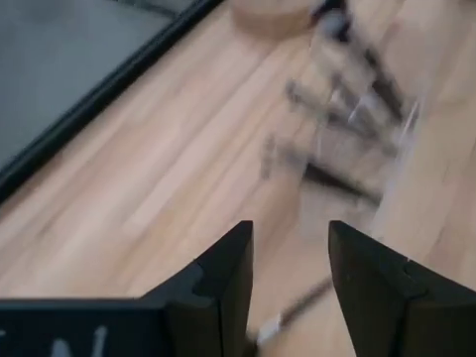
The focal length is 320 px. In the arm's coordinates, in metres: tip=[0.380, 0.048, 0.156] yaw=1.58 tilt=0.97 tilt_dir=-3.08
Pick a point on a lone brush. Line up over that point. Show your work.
Lone brush: pixel (290, 309)
Going straight down, the gripper lands at: (294, 332)
Error right in the image ≈ -0.003 m
Error up in the image ≈ 0.016 m
Image right, in the arm's axes = (cos(yaw), sin(yaw)) = (cos(1.58), sin(1.58)) = (-0.009, 1.000)
Image up, in the arm's axes = (-sin(yaw), cos(yaw)) = (-1.000, -0.009)
Move = error right × image right + error up × image up = -0.003 × (-0.009, 1.000) + 0.016 × (-1.000, -0.009) = (-0.016, -0.003) m
Target = tip + move = (0.380, 0.048) + (-0.016, -0.003) = (0.364, 0.045) m
Distance to move = √((-0.016)² + (-0.003)²) = 0.016 m
Lined up already (within 0.02 m)? 0.016 < 0.02, so yes
